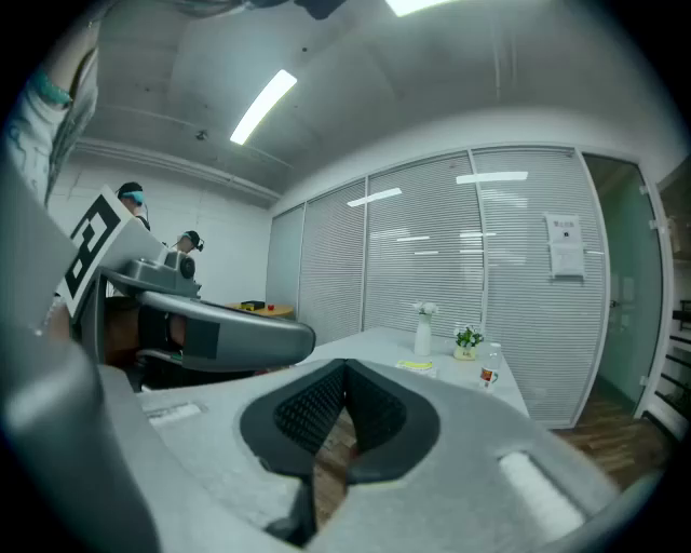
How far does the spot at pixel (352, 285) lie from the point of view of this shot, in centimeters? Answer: It's 183.7 cm away.
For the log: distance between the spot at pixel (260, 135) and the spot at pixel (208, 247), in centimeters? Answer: Looks like 222.4 cm.
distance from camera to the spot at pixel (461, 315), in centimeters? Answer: It's roughly 114.8 cm from the lens.
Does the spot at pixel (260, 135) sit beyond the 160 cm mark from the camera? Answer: yes
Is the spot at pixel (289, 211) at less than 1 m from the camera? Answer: no
